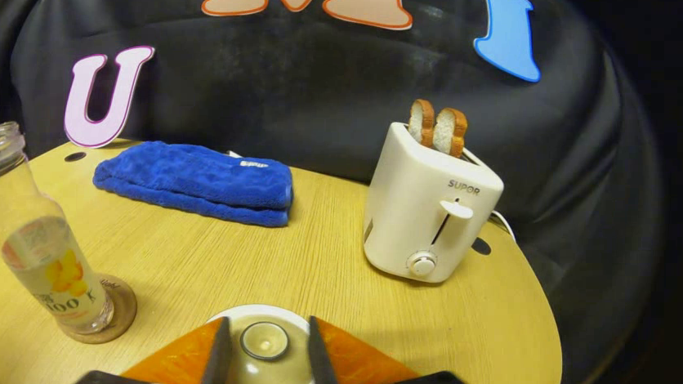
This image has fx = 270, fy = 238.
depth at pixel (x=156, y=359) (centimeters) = 7
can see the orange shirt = No.
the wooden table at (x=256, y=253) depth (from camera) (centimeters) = 27
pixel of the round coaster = (x=125, y=307)
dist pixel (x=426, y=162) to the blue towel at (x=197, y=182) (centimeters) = 26
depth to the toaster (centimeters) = 24
